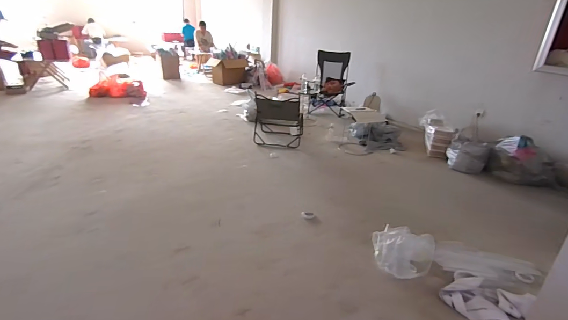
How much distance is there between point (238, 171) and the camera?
2.812 m

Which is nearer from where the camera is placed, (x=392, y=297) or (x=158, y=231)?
(x=392, y=297)

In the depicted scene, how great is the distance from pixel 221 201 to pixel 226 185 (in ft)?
0.817

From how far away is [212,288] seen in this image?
1710 millimetres

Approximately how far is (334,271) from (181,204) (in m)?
1.148

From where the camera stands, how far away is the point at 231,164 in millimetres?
2923

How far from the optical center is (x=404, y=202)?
2.212m

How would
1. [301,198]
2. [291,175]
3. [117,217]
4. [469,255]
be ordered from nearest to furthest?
[469,255] < [117,217] < [301,198] < [291,175]

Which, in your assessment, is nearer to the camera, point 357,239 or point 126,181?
point 357,239

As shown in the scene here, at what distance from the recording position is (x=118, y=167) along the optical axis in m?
2.608

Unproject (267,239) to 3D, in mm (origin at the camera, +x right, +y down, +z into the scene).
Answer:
(-104, 506, 2014)

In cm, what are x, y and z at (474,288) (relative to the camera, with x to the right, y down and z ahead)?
(102.1, 69.0, 170.2)

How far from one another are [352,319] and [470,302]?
0.584 meters

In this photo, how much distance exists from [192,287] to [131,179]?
122.6 cm

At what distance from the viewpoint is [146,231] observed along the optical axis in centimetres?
196.2

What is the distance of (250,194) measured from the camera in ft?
7.917

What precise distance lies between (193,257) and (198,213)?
0.412 meters

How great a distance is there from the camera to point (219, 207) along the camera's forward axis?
7.422 ft

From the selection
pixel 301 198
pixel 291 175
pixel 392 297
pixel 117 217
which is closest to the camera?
pixel 392 297

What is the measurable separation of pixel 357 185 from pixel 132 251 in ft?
5.325

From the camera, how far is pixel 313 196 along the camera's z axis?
240.0 cm

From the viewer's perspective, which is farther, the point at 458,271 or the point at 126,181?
the point at 126,181

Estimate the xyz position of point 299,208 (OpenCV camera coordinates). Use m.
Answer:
(0.114, 0.349, 2.279)
